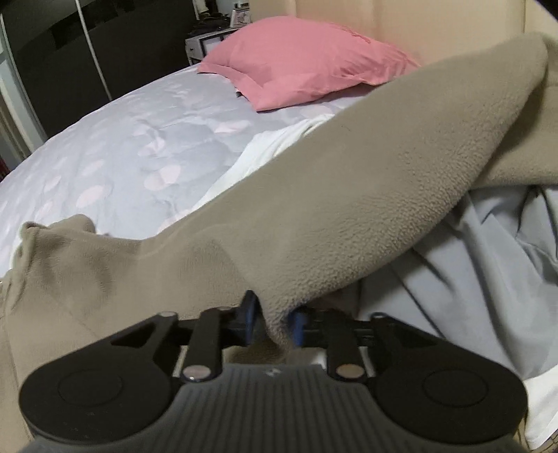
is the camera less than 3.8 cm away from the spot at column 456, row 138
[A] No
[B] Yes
A
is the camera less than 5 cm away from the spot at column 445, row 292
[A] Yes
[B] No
B
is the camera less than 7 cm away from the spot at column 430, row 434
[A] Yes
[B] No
A
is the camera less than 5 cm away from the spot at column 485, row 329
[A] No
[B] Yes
A
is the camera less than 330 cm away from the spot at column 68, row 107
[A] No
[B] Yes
B
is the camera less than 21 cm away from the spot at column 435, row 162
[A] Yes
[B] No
A
